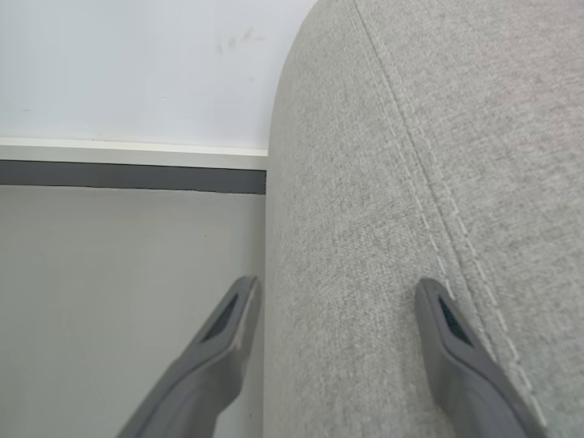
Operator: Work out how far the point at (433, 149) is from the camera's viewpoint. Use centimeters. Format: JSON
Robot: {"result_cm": 11.7}
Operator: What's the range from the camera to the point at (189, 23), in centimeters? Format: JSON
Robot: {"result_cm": 43.8}
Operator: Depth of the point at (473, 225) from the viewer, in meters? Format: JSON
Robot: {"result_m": 0.094}
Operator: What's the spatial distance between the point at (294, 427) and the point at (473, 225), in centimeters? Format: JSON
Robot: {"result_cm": 7.4}
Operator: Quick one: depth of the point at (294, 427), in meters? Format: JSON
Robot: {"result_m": 0.108}
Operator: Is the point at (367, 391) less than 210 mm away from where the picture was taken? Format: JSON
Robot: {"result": true}
